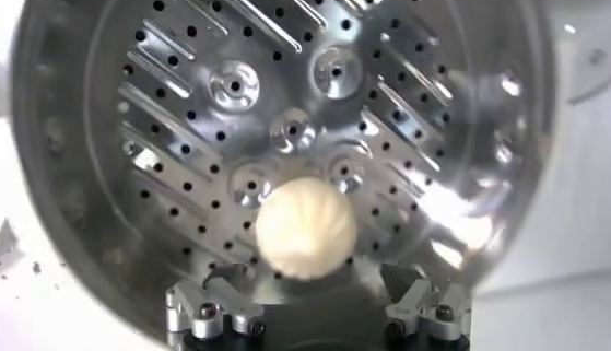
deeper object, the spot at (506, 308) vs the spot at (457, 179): the spot at (506, 308)
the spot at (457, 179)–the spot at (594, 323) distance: 309 millimeters
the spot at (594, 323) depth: 426 millimeters
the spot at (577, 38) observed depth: 439 millimeters
